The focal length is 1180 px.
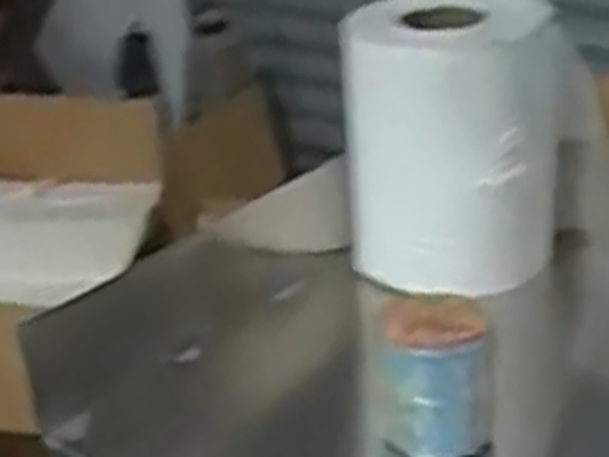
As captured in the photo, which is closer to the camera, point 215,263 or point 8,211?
point 215,263

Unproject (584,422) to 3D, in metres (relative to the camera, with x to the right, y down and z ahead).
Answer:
(0.274, 0.189, 1.156)

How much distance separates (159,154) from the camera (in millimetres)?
2519

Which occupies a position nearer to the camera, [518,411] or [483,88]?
[483,88]

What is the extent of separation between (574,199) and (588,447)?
0.26 meters

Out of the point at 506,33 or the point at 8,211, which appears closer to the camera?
the point at 506,33

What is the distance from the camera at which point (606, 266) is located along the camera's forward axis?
1091 mm

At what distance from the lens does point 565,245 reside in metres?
1.11

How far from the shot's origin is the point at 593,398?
1142 millimetres

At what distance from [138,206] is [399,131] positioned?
52.47 inches

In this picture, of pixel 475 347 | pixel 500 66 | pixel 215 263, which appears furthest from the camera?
pixel 215 263

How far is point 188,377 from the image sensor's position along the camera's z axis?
1049mm

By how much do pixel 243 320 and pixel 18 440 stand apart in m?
1.12

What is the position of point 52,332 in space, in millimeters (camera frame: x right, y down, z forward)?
(-201, 84, 940)

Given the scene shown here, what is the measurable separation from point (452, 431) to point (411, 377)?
4.9cm

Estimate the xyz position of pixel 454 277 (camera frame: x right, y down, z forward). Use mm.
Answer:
(136, 44, 1071)

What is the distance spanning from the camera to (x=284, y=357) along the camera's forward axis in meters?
1.20

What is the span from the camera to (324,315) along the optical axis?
1.15 metres

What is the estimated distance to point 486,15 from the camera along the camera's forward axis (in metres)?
1.00

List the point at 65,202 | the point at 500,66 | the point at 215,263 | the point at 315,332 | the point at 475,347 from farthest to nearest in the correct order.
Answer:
the point at 65,202 → the point at 315,332 → the point at 215,263 → the point at 500,66 → the point at 475,347

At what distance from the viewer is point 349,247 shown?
113.8 centimetres

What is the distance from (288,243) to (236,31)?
1.07 m

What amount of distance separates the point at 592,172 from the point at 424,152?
170 millimetres
